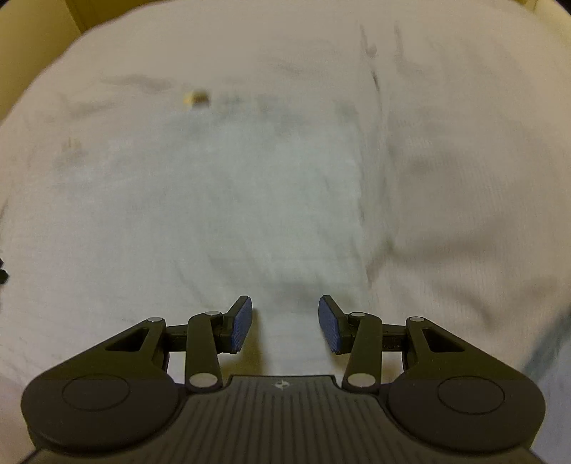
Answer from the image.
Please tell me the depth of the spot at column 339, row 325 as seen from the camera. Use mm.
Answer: roughly 100 mm
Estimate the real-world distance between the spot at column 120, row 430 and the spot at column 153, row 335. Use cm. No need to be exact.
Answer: roughly 5 cm
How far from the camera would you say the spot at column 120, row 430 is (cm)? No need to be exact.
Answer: roughly 4 cm
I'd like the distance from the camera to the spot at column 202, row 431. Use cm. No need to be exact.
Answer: roughly 4 cm
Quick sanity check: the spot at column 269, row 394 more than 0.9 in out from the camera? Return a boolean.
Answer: true
